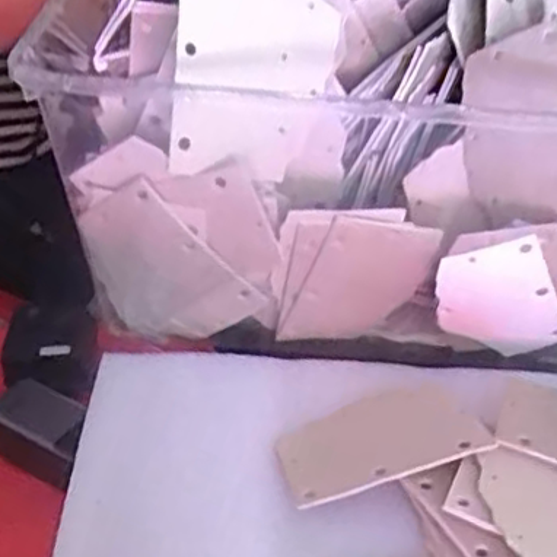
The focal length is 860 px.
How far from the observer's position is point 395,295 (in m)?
0.412

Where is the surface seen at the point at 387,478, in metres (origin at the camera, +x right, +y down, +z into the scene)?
(0.044, 0.081, 0.338)

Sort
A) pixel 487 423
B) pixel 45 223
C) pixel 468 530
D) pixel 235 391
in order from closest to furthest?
pixel 468 530 < pixel 487 423 < pixel 235 391 < pixel 45 223

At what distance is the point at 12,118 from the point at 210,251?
22.09 inches

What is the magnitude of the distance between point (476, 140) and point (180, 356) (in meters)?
0.170

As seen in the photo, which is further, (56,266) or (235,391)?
(56,266)

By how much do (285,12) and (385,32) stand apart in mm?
80

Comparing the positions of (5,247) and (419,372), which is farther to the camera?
(5,247)

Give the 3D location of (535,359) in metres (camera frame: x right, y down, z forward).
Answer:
(0.130, 0.041, 0.431)

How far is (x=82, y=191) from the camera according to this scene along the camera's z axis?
387 millimetres

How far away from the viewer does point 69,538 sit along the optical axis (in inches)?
12.82

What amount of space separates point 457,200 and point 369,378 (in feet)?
0.305

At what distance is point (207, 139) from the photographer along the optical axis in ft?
1.336

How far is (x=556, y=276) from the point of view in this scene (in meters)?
0.393

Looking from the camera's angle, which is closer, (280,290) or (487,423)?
(487,423)

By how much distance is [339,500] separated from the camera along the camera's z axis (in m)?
0.339

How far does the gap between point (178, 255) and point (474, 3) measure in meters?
0.214

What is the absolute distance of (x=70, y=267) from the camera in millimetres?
944

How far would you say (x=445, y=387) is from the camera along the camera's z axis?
1.271ft

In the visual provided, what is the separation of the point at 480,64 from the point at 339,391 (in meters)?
0.164

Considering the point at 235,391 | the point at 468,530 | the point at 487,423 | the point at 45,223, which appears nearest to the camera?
the point at 468,530

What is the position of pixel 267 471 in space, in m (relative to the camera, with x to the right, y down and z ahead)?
(-0.005, 0.082, 0.356)

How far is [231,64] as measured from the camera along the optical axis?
0.379 m
